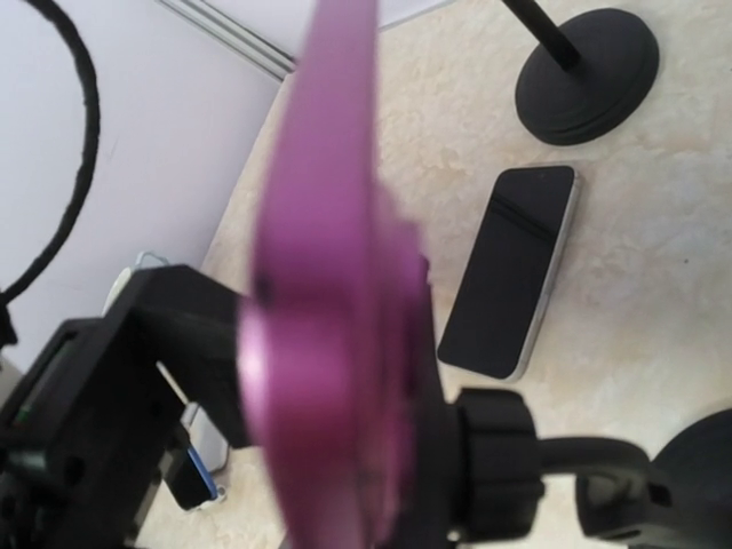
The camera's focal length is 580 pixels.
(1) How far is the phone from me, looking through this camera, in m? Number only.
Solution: 0.367
